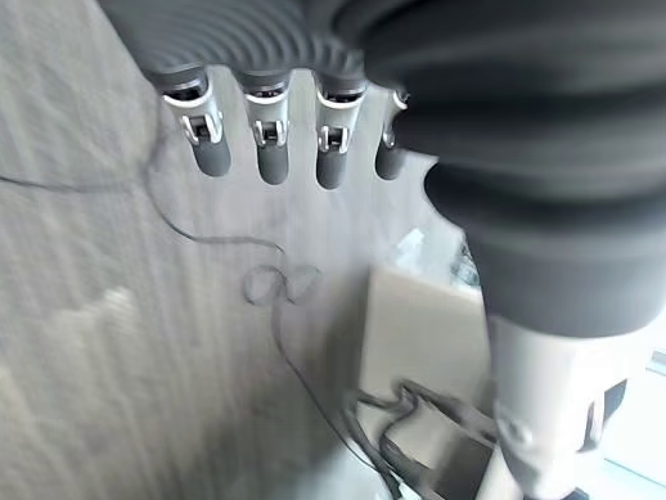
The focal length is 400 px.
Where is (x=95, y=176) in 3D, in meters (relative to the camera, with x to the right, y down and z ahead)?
(-0.387, -0.119, 0.666)

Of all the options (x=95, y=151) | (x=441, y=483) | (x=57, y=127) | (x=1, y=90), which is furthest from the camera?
(x=441, y=483)

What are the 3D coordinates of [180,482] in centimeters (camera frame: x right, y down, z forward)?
(-40.3, 61.7, 106.2)

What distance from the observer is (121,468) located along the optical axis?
888 millimetres

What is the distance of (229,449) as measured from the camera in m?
1.207

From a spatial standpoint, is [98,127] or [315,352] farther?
[315,352]

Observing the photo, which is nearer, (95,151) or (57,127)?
(57,127)

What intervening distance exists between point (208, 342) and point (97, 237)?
40.4cm

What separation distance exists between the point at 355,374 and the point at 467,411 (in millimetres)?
774

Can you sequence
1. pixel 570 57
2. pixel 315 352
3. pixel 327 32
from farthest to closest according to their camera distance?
pixel 315 352
pixel 327 32
pixel 570 57

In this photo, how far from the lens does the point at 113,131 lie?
2.192 feet

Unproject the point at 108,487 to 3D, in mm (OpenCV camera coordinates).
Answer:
(-489, 520, 876)

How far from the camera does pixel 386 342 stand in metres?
1.802

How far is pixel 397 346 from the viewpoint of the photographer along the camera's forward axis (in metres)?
1.767

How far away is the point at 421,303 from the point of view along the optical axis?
161.9 cm

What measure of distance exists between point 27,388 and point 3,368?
0.199 ft

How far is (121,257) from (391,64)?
791 millimetres

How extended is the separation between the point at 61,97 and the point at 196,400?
0.740m

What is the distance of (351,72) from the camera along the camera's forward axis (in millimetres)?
91

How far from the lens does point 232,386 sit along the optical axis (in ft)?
3.690

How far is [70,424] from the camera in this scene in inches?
29.84

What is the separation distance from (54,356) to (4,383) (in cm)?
7.6

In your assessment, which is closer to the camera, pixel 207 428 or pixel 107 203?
pixel 107 203
